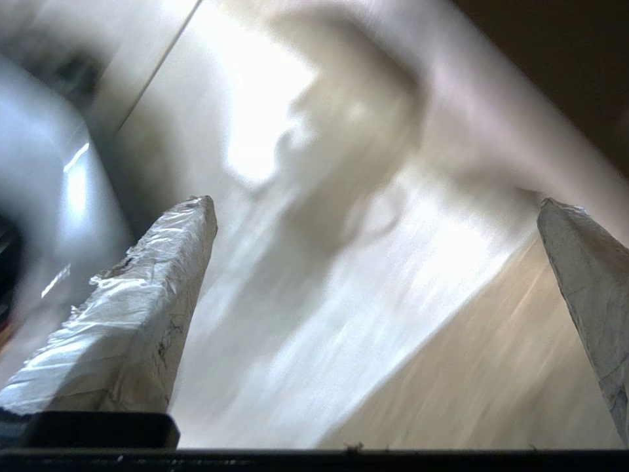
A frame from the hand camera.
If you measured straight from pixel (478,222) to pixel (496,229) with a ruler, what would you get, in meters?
0.019 m
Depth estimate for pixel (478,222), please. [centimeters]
37.1 cm
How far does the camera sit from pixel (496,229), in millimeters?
372 mm
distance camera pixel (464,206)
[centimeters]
36.7 cm
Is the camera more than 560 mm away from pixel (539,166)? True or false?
False
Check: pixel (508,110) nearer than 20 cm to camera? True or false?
False
